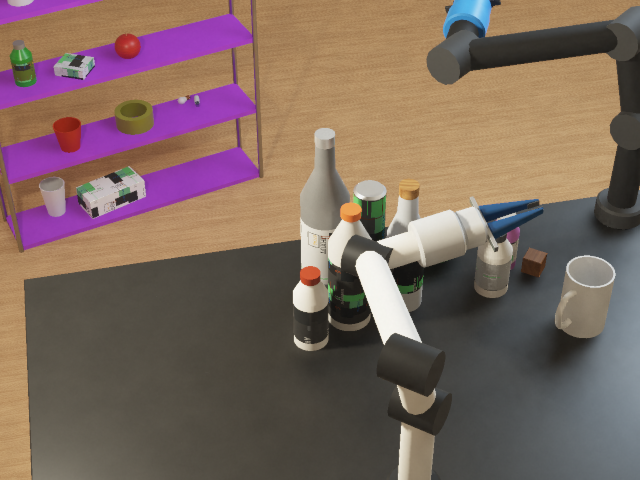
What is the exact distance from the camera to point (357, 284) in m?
1.726

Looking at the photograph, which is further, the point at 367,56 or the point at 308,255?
the point at 367,56

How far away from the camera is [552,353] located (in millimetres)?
1748

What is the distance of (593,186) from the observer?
349.7 centimetres

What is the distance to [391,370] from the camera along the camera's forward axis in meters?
1.311

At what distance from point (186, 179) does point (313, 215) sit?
183.2cm

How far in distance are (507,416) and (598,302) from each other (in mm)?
231

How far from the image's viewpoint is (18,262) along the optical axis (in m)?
3.237

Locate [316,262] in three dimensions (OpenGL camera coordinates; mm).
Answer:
(-5, -35, -1784)

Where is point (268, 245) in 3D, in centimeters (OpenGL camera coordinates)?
(-8.7, -0.9, -194.5)

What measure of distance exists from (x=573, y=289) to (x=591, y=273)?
6.9cm

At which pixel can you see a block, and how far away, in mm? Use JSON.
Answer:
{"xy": [534, 262], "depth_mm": 1864}

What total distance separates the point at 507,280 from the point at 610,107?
85.14 inches

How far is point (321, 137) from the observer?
166.4cm

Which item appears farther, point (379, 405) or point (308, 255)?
point (308, 255)

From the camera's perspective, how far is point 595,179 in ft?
11.563

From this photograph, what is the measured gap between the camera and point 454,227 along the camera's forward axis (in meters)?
1.610

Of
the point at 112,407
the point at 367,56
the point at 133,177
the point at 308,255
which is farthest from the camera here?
the point at 367,56
